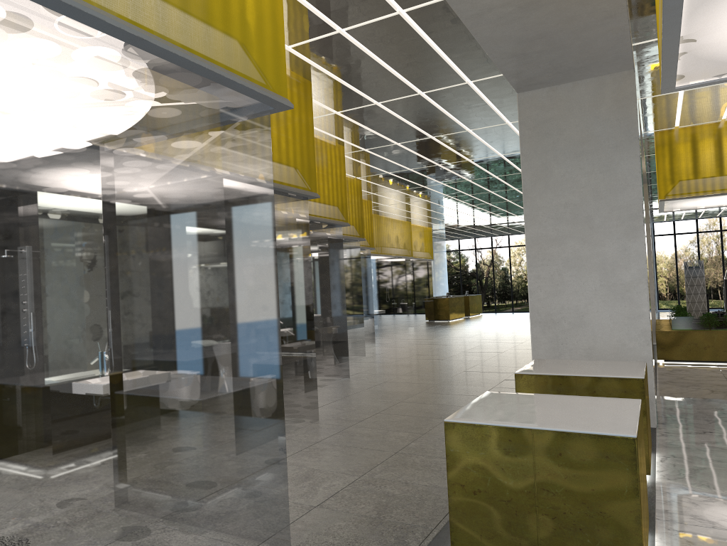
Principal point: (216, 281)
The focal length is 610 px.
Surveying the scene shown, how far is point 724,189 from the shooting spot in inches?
573

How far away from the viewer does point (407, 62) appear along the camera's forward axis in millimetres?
9920

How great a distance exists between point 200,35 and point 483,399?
13.4 feet

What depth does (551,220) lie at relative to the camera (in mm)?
9771

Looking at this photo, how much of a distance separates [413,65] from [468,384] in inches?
285

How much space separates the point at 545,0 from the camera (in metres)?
6.76

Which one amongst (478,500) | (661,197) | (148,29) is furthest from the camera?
(661,197)

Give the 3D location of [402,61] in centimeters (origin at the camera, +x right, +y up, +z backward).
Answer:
(305, 358, -985)

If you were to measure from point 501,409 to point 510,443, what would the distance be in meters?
0.61

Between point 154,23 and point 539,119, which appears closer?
point 154,23

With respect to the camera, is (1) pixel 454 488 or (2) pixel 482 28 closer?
(1) pixel 454 488

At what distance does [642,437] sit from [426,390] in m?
8.01

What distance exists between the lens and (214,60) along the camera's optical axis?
14.7 ft

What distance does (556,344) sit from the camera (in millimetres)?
9742

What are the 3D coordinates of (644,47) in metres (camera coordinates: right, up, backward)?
(6.85, 3.75, -9.68)

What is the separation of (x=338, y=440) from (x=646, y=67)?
854 centimetres

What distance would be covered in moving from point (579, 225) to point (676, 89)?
3687 mm

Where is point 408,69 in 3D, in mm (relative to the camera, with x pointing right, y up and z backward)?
(3253, 3582, -10208)

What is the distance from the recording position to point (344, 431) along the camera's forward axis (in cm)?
960

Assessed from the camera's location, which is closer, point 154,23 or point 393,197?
point 154,23

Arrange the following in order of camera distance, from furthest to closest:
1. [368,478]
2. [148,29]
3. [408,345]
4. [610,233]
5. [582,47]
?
[408,345] → [610,233] → [582,47] → [368,478] → [148,29]

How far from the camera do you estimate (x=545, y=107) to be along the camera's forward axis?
9805 mm

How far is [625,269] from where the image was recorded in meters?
9.19
